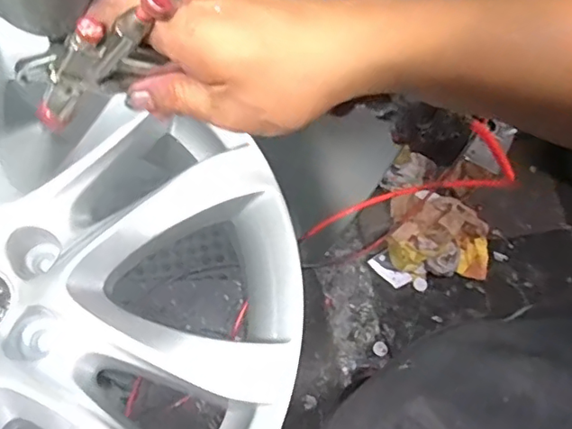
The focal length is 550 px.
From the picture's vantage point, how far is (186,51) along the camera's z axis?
261 millimetres

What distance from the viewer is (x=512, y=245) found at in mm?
1616

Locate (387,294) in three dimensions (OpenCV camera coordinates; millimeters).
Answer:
(281, 220, 1520)

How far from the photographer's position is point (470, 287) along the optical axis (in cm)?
155.0

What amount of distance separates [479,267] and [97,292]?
4.345 ft

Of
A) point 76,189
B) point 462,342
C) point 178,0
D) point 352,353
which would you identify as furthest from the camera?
point 352,353

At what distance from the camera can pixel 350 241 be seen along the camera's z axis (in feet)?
5.250

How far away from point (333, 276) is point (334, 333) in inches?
6.05

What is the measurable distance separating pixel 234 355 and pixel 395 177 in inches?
50.48

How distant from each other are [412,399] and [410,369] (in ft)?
0.115

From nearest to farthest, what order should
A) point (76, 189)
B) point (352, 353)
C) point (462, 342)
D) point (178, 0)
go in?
point (178, 0)
point (462, 342)
point (76, 189)
point (352, 353)

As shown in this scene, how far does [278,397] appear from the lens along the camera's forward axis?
0.408 m

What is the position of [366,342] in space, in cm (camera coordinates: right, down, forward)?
(21.3, 33.8, 146.0)

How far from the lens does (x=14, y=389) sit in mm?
394

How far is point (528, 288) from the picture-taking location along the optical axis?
5.139 feet

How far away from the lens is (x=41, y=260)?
48.3 centimetres

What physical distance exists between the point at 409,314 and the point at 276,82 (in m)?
1.334

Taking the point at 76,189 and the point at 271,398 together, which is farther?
the point at 76,189

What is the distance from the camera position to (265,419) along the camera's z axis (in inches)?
15.97

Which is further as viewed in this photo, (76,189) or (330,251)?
(330,251)

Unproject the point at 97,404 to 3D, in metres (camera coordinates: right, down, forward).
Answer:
(-0.140, 0.141, 0.406)

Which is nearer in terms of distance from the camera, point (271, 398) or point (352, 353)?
point (271, 398)

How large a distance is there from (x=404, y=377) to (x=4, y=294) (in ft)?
1.060
